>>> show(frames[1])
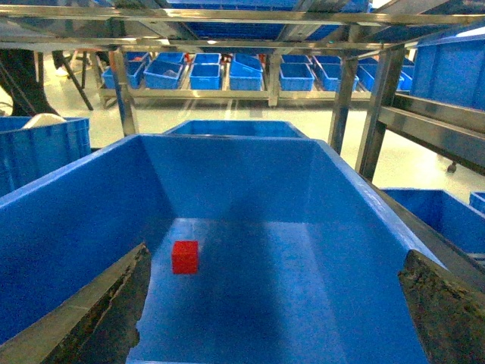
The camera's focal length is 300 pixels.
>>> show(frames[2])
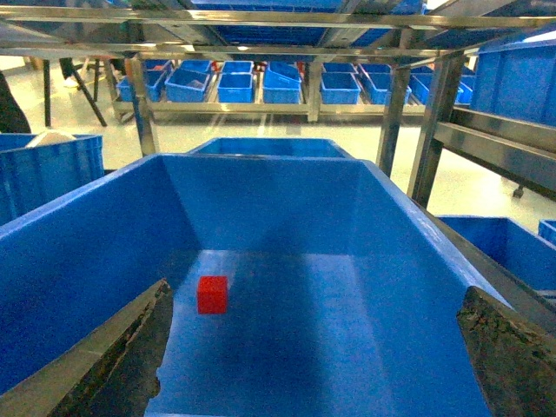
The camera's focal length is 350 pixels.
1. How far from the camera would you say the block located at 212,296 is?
43.5 cm
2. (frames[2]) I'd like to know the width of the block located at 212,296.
3.8 cm
